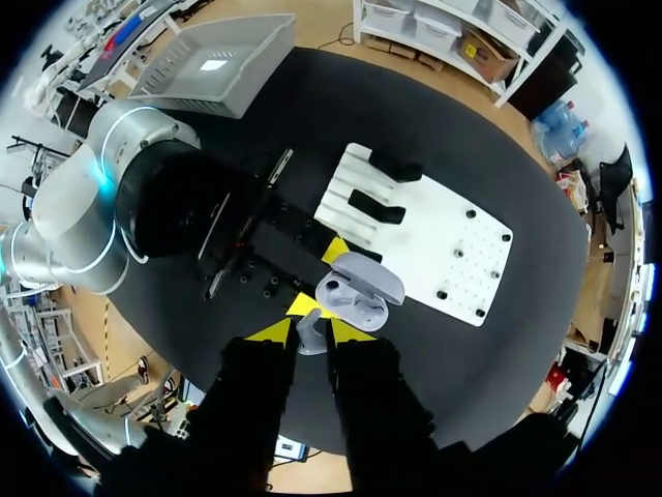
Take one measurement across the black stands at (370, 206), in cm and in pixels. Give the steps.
True size ≈ 6.7 cm
Edges: (348, 198), (402, 219)
Size in the image = √((402 − 348)² + (219 − 198)²) = 58 px
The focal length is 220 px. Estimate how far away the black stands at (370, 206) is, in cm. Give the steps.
Distance = focal length × true size / size in the image = 220 × 6.7 / 58 = 25.4 cm
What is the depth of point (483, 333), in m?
0.248
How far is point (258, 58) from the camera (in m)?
0.240
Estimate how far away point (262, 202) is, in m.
0.145
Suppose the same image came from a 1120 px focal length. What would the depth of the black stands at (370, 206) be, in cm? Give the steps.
Distance = focal length × true size / size in the image = 1120 × 6.7 / 58 = 129.4 cm
